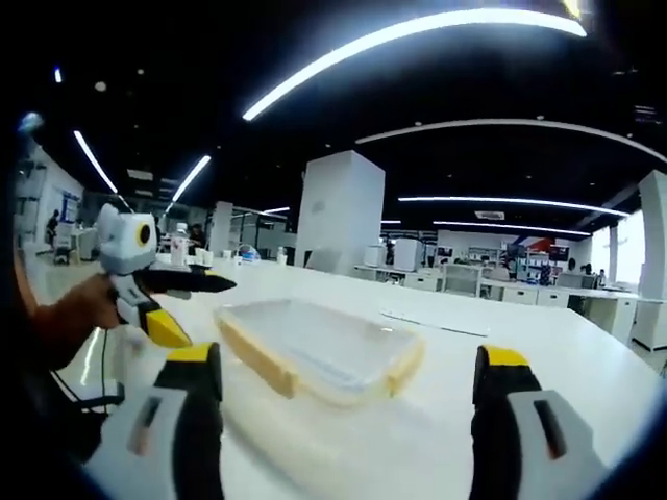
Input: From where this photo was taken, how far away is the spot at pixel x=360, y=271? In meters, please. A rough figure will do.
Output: 3.3
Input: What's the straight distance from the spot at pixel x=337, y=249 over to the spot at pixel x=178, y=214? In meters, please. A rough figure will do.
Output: 5.1
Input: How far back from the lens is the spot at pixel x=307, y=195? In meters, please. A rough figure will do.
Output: 3.8
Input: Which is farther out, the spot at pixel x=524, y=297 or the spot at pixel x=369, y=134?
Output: spot at pixel x=369, y=134
